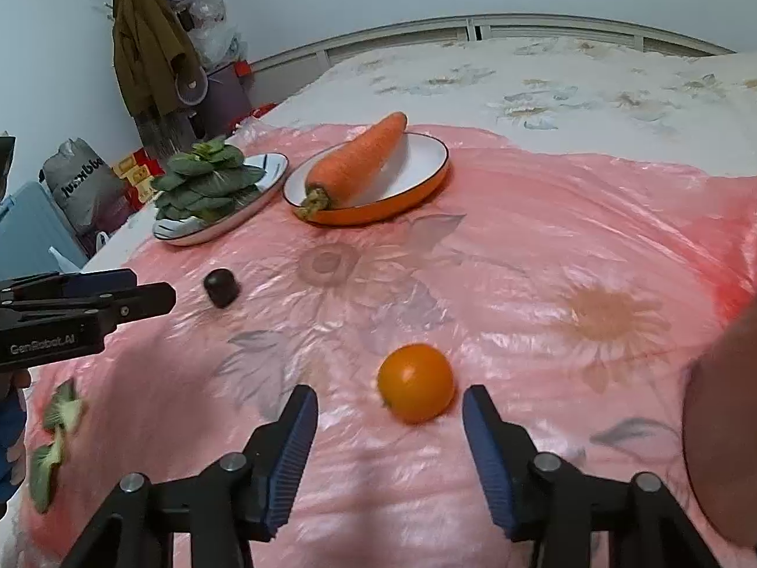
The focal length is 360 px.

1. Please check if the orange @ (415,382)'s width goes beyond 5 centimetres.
no
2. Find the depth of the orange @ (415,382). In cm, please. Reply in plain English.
Somewhere near 16.2 centimetres.
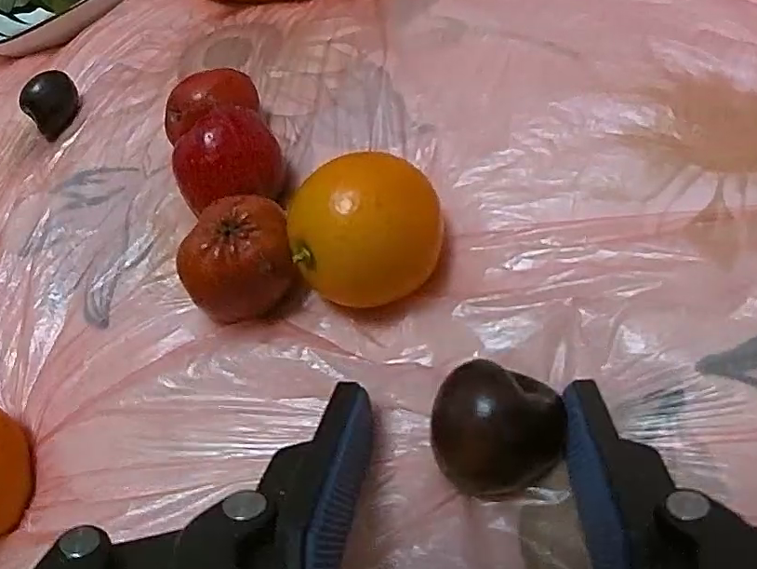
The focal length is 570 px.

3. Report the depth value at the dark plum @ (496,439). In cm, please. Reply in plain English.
9.9 centimetres, roughly.
